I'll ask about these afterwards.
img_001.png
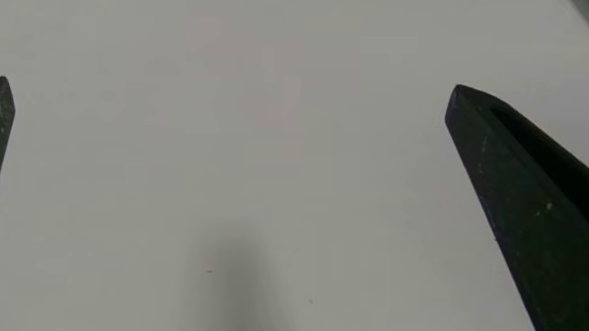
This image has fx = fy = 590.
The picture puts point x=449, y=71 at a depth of 11.0 inches.
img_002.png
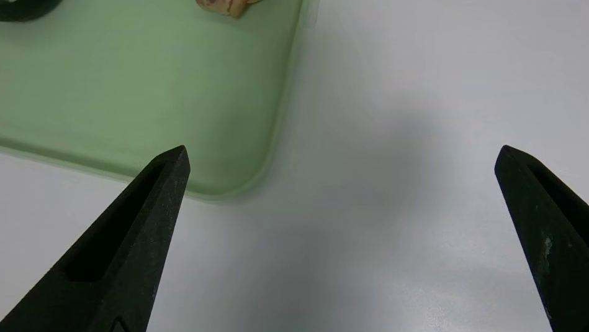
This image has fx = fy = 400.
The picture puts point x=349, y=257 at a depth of 8.5 inches.
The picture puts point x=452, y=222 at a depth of 8.2 inches.
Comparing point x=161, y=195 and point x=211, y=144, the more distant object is point x=211, y=144.
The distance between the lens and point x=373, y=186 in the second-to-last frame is 9.1 inches.
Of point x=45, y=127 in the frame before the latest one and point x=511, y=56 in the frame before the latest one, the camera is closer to point x=45, y=127 in the frame before the latest one.
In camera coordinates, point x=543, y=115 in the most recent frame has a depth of 8.1 inches.
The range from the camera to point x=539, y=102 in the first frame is 10.7 inches.
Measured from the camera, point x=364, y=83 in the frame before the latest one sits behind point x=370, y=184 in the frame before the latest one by 1.4 inches.
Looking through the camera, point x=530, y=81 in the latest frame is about 8.2 inches away.
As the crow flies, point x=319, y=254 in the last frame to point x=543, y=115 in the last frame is 5.4 inches.
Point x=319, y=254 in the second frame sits 8.6 inches from the camera.
